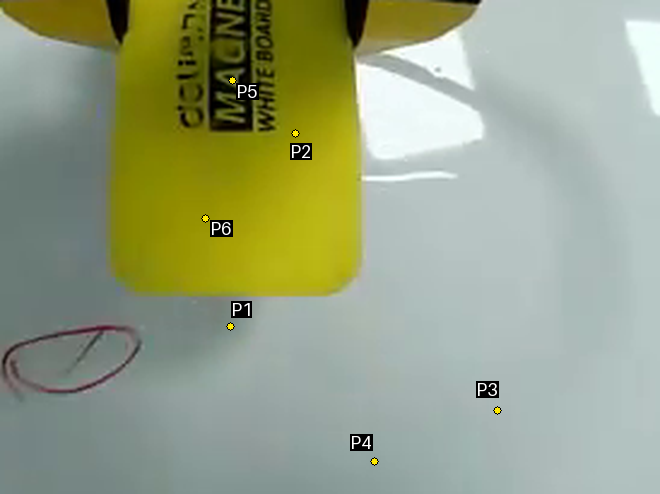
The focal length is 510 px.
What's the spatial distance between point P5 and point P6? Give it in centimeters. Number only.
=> 2.6
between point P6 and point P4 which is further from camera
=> point P4
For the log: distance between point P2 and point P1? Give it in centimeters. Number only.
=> 9.2
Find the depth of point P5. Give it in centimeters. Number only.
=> 8.7
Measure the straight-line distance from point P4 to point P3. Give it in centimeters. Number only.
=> 5.2
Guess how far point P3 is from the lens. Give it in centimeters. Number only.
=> 18.4
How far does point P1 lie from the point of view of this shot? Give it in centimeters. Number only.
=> 16.3
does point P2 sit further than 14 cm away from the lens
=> No.
